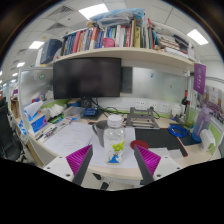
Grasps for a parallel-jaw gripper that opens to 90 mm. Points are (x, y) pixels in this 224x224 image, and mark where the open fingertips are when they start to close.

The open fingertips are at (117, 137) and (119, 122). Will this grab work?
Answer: Yes

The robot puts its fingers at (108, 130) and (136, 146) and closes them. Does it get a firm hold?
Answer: No

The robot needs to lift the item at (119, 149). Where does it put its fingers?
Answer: [[101, 126], [129, 131]]

